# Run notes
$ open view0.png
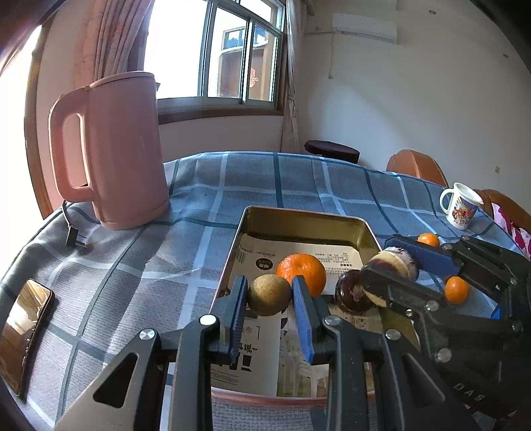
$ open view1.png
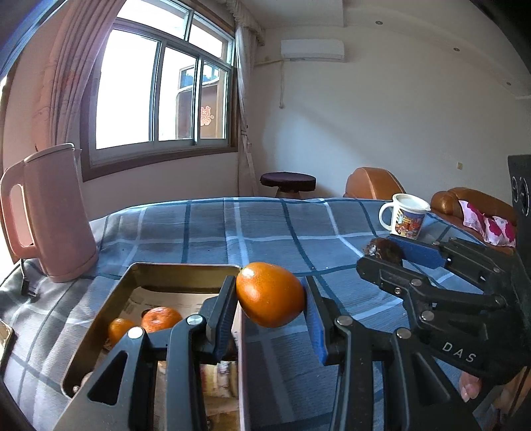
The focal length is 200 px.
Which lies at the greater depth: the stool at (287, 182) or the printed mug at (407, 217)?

It's the stool.

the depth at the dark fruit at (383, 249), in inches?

About 5.2 inches from the camera.

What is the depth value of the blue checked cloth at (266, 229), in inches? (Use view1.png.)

Its depth is about 15.9 inches.

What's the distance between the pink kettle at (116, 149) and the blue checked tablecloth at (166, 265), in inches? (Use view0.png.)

Estimated: 6.9 inches.

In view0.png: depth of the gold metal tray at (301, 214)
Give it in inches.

Roughly 9.5 inches.

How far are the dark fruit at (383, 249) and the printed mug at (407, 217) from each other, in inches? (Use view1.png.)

Close to 13.2 inches.

